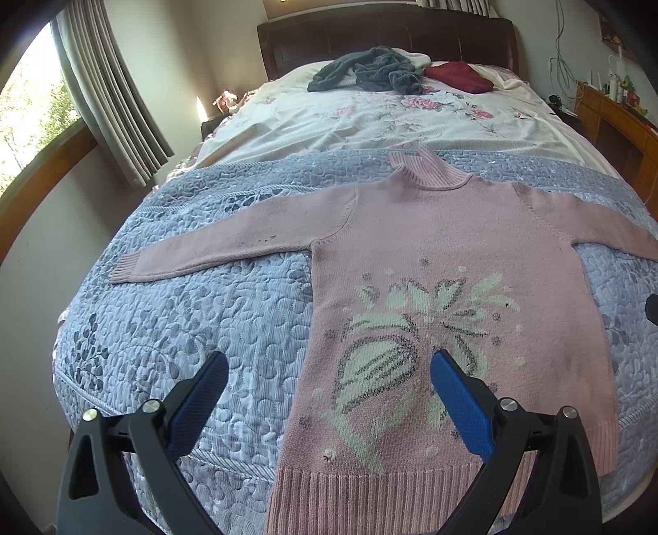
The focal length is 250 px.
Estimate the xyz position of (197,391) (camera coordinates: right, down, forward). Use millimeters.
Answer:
(-50, 42, 80)

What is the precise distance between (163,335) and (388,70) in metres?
1.265

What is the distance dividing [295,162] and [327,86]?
0.769 meters

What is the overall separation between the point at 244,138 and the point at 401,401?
0.851m

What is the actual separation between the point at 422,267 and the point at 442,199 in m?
0.184

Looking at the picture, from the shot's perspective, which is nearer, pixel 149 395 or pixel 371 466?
pixel 371 466

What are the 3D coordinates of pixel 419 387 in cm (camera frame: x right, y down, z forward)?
(9.0, 10.7, 22.4)

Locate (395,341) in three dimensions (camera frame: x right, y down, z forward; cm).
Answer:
(7.1, 6.5, 25.6)

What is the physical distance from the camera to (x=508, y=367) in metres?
0.214

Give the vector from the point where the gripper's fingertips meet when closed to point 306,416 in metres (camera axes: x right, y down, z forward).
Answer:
(-0.022, 0.097, 0.088)

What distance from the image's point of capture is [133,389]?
9.85 inches

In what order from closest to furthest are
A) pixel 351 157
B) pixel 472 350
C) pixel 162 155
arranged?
pixel 472 350 < pixel 351 157 < pixel 162 155

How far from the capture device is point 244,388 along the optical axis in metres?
0.256

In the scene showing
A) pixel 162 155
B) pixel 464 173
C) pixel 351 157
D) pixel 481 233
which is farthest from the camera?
pixel 162 155

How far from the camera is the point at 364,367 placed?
244 mm

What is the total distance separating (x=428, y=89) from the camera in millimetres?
810

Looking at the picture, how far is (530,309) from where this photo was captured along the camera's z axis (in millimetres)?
247

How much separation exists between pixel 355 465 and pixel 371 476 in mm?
19

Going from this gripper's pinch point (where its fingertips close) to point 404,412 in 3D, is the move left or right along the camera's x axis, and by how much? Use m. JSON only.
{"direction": "right", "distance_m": 0.072}

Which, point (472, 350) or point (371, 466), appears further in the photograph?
point (472, 350)

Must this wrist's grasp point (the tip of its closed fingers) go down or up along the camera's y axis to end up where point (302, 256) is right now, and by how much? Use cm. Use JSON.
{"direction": "up", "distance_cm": 7.0}

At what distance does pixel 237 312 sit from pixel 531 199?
0.568m

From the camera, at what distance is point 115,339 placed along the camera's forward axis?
0.308 meters

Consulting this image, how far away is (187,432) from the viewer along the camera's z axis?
66 millimetres

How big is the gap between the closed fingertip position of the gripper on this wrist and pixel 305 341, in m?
0.164

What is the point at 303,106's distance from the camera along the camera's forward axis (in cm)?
85.1

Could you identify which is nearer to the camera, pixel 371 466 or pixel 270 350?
pixel 371 466
